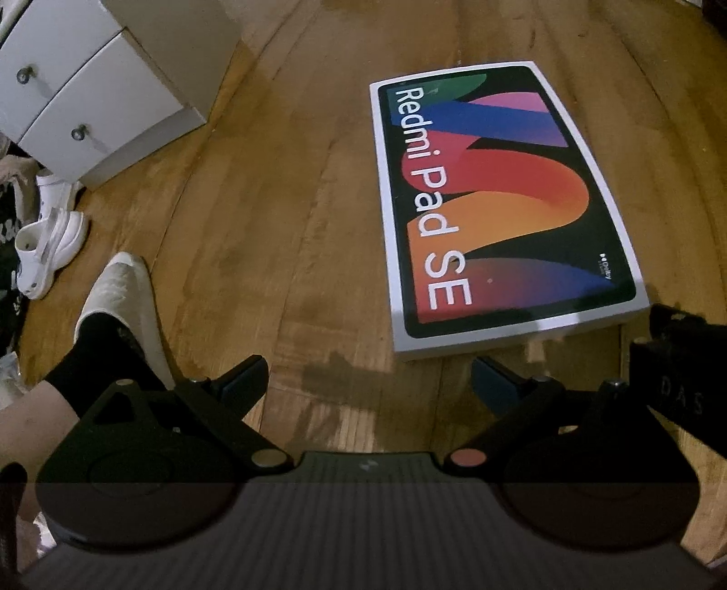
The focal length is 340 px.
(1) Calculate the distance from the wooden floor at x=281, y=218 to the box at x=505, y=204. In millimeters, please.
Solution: roughly 191mm
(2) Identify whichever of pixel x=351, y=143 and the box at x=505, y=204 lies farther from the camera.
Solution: pixel x=351, y=143
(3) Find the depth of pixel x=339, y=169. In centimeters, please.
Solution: roughly 30.1cm
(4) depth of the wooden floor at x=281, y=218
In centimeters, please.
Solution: roughly 29.8cm
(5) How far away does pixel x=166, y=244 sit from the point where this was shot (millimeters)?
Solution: roughly 333mm
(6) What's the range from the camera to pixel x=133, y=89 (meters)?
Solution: roughly 0.299m
